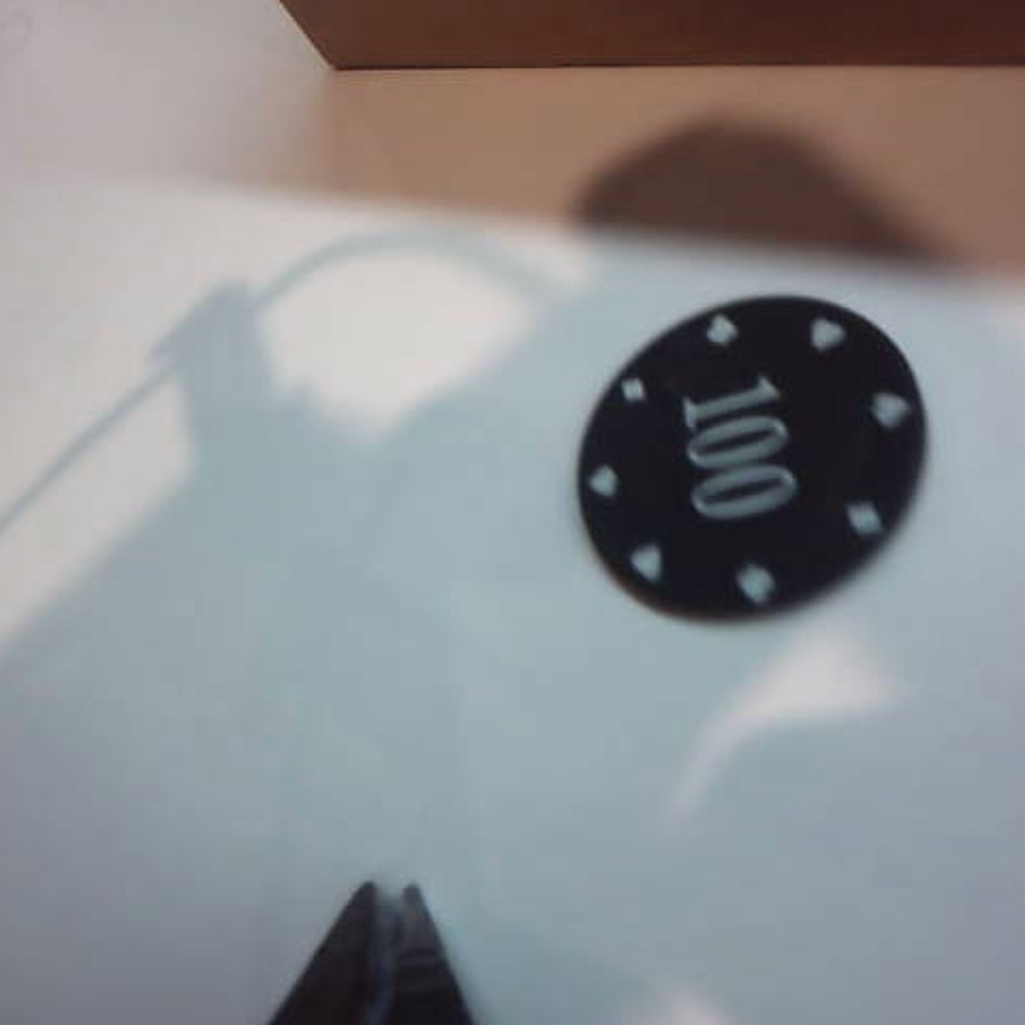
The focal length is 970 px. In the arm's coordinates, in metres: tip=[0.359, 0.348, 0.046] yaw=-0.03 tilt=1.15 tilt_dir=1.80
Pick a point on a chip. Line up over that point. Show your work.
Chip: at (750, 453)
Going straight down, the gripper lands at: (461, 907)
Gap right in the picture ~ 0.038 m
Gap up in the picture ~ 0.046 m
Picture right, in the arm's axes = (cos(yaw), sin(yaw)) = (cos(-0.03), sin(-0.03)) = (1.000, -0.030)
Picture up, in the arm's axes = (-sin(yaw), cos(yaw)) = (0.030, 1.000)
Move = gap right * picture right + gap up * picture up = 0.038 * (1.000, -0.030) + 0.046 * (0.030, 1.000) = (0.039, 0.045) m
Target = tip + move = (0.359, 0.348) + (0.039, 0.045) = (0.398, 0.393) m
Distance to move = sqrt(0.039**2 + 0.045**2) = 0.060 m
Lined up already (within 0.02 m)? 0.060 >= 0.02, so no
